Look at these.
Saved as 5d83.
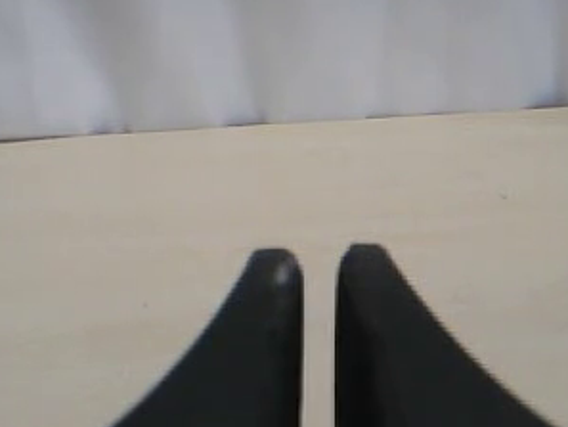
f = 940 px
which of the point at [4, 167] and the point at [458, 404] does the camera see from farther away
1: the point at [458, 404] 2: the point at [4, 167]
2
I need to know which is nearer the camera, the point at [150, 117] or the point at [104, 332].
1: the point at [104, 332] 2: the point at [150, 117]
1
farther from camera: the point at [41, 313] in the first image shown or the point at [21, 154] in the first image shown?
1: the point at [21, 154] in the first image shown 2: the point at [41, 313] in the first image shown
1
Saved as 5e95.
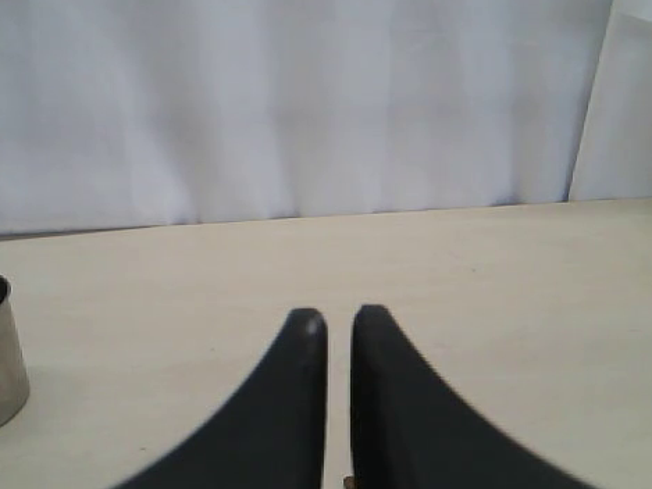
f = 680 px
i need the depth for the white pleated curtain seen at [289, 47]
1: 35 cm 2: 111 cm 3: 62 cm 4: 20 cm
3
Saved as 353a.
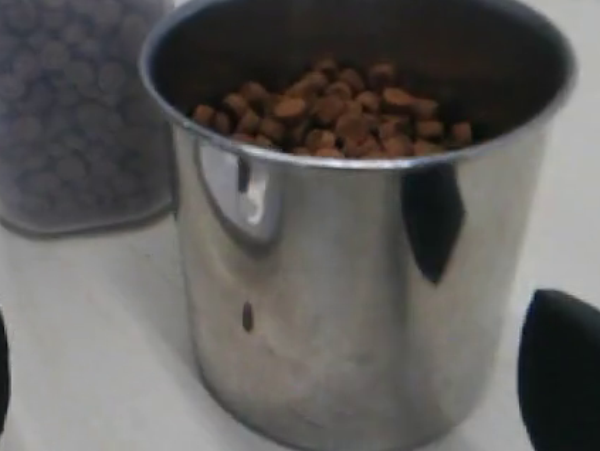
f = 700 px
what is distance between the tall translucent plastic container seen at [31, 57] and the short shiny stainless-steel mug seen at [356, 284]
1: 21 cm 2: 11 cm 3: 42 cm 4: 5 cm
2
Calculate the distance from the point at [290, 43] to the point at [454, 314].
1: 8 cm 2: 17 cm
1
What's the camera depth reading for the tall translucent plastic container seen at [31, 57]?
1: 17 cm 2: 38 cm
1
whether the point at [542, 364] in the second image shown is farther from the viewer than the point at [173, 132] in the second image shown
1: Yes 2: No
2
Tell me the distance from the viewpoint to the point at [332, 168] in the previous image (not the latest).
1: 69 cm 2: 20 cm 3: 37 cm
1
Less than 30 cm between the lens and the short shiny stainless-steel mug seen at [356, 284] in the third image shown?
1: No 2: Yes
2
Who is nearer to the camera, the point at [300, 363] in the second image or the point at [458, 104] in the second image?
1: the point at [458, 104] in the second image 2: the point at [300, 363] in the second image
2
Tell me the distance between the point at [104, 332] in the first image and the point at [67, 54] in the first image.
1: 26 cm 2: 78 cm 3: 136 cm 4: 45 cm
1
